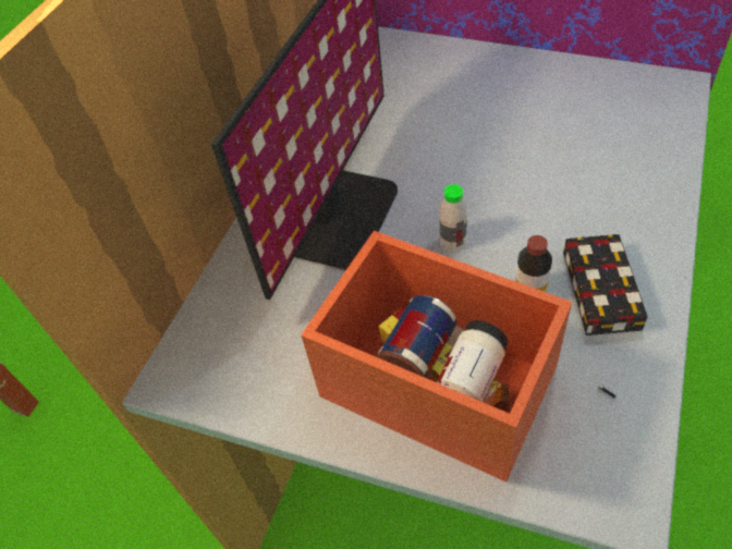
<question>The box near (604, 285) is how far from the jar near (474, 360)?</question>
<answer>roughly 0.322 metres</answer>
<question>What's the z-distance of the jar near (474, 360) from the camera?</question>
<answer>roughly 0.885 metres</answer>
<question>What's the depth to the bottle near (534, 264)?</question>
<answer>roughly 1.052 metres</answer>
